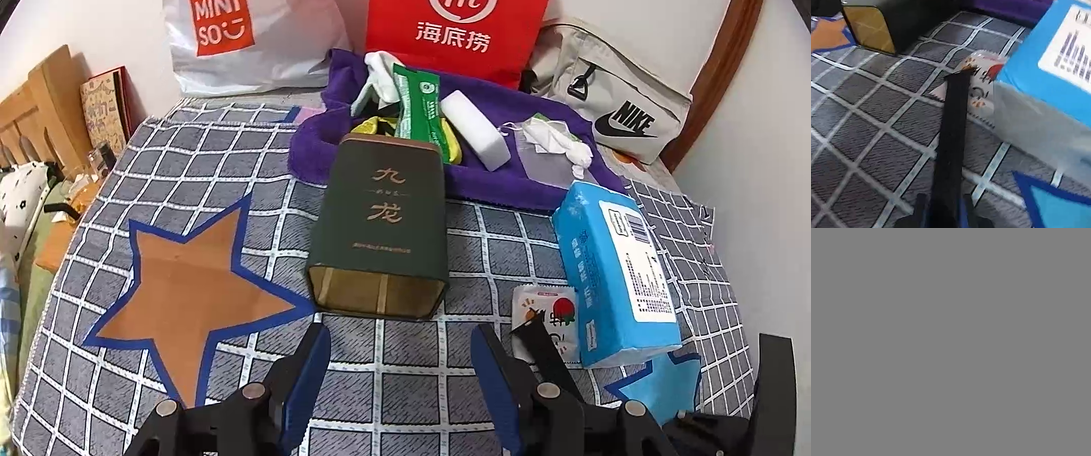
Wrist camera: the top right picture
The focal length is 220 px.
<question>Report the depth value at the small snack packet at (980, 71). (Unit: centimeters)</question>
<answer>17.6</answer>
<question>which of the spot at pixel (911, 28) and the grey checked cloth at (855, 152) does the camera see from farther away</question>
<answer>spot at pixel (911, 28)</answer>
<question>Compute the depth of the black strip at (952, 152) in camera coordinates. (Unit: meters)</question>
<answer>0.139</answer>
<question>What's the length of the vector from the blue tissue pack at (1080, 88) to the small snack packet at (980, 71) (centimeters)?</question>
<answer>9.0</answer>
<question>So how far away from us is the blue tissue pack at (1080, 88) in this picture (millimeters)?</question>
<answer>100</answer>
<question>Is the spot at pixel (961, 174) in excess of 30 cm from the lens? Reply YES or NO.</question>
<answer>NO.</answer>
